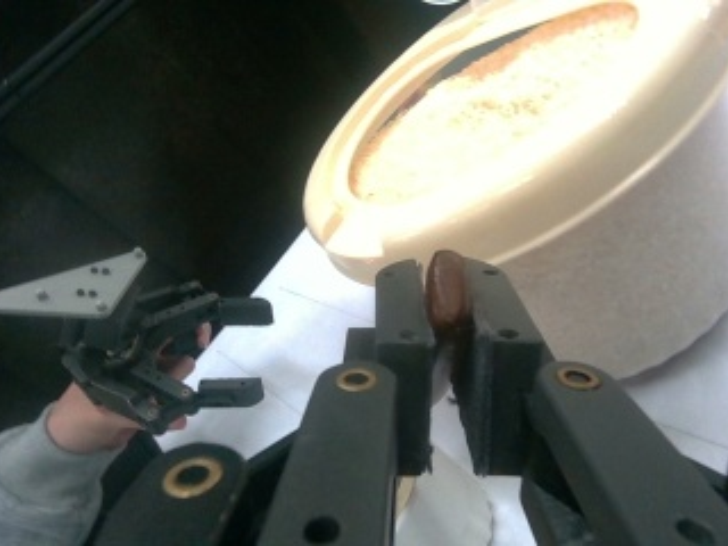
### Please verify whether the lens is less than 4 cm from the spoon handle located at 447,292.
Nope.

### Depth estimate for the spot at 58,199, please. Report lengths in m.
About 1.082 m.

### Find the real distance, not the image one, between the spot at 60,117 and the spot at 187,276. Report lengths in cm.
About 43.4 cm.

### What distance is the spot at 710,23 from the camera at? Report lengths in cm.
About 14.4 cm.

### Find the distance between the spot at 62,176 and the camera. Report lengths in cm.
About 107.9 cm.

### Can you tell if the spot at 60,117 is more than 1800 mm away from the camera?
Nope.

